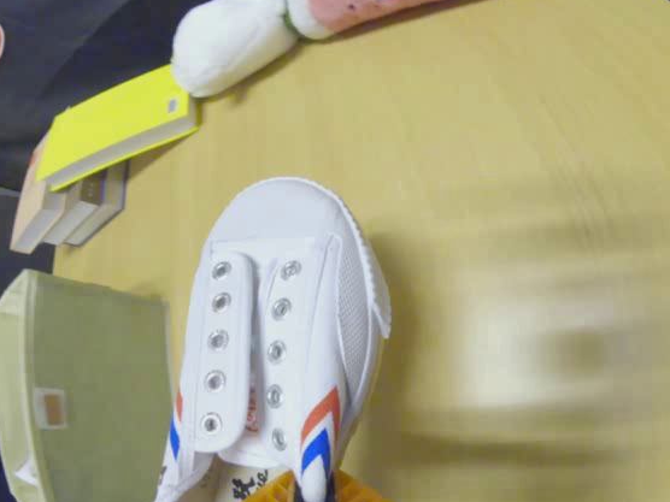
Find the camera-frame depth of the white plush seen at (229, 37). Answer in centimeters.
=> 36 centimeters
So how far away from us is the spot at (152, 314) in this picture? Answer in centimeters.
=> 38 centimeters
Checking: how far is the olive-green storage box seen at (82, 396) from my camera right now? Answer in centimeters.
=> 28 centimeters
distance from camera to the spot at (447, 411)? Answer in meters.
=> 0.22 meters
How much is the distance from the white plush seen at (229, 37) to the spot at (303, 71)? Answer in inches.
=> 4 inches
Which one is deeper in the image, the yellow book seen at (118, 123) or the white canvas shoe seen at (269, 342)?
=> The yellow book
